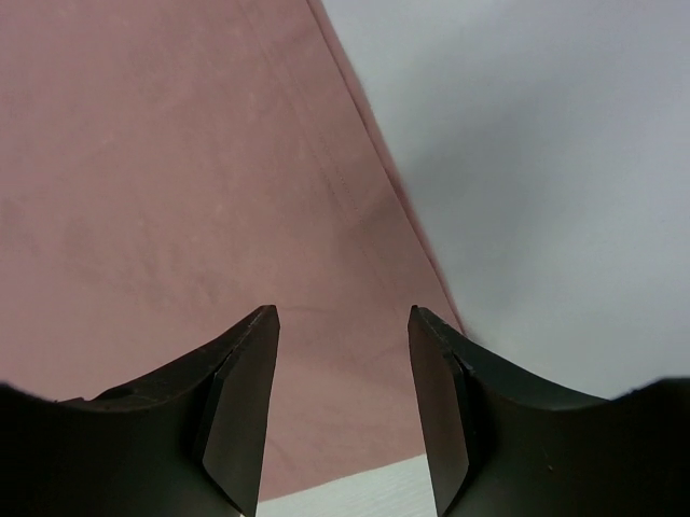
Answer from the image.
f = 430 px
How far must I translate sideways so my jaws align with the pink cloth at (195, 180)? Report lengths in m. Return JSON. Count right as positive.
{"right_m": -0.070}
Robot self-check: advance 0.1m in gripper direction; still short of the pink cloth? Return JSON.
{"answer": false}
